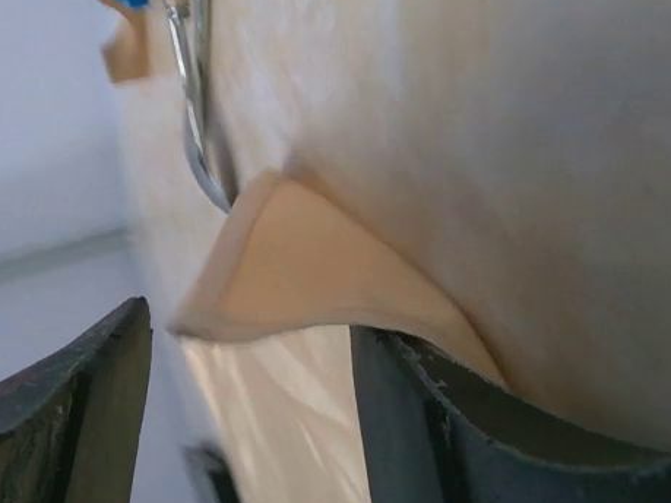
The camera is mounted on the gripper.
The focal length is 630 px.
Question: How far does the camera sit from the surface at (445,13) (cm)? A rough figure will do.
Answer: Estimated at 11 centimetres.

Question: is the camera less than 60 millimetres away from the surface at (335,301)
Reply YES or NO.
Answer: NO

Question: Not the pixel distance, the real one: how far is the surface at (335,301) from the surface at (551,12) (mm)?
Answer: Close to 71 millimetres.

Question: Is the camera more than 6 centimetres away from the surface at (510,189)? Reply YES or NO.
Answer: YES

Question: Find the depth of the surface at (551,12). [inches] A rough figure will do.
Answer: Approximately 4 inches.

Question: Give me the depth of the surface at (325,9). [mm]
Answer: I'd say 151 millimetres.

